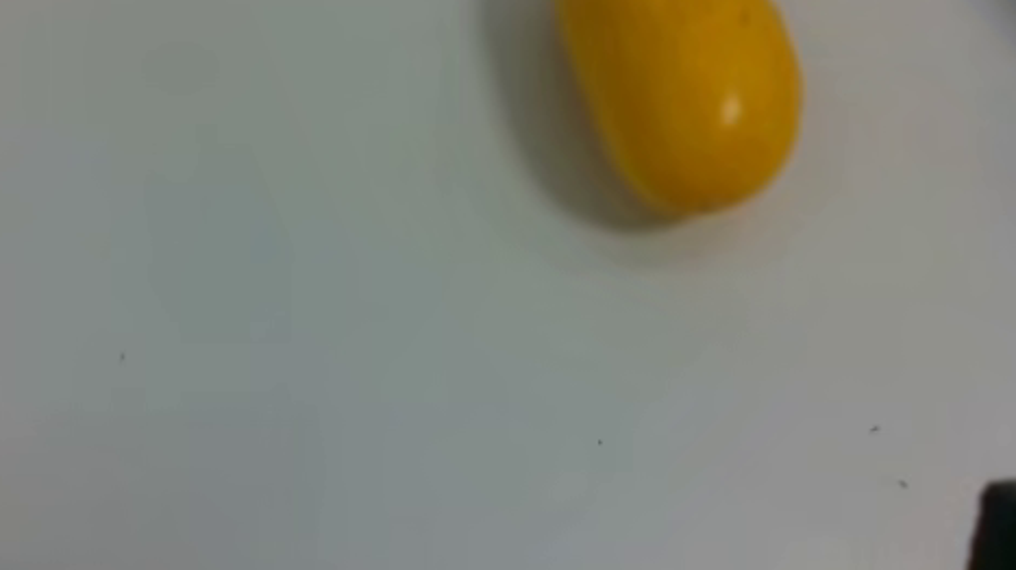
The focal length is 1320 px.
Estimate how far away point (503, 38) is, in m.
0.43
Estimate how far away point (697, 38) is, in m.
0.36
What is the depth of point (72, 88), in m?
0.41
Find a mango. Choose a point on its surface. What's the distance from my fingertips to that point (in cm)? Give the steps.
Where the fingertips would meet: pixel (437, 558), depth ≈ 12.4 cm
Mango: pixel (682, 55), depth ≈ 35.8 cm
Ahead = object depth − fingertip depth = 35.8 − 12.4 = 23.4 cm
Right of the fingertips ≈ 7.3 cm
Down from the fingertips ≈ -7.9 cm
Distance = √(ahead² + right² + down²) = √(23.4² + 7.3² + (-7.9)²) = 25.8 cm
